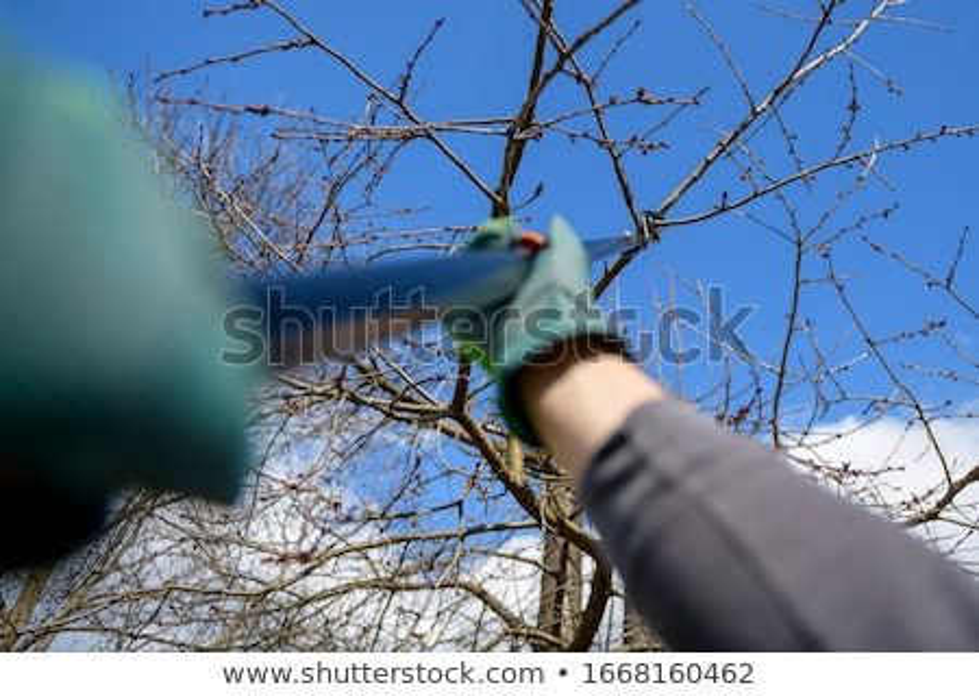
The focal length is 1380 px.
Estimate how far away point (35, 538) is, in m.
0.88
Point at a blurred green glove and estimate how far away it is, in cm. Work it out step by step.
Pixel: (531, 314)
Endpoints: (501, 412), (562, 218)
Apparent span = √((562 − 501)² + (412 − 218)²) = 203 px
True span ≈ 13.3 cm
Depth = focal length × true span ÷ apparent span = 1380 × 13.3 ÷ 203 = 90.4 cm
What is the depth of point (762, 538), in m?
0.70
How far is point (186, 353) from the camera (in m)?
0.88
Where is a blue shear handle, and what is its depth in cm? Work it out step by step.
Pixel: (381, 299)
Endpoints: (238, 333), (634, 242)
Apparent span = √((634 − 238)² + (333 − 242)²) = 406 px
True span ≈ 28.7 cm
Depth = focal length × true span ÷ apparent span = 1380 × 28.7 ÷ 406 = 97.6 cm
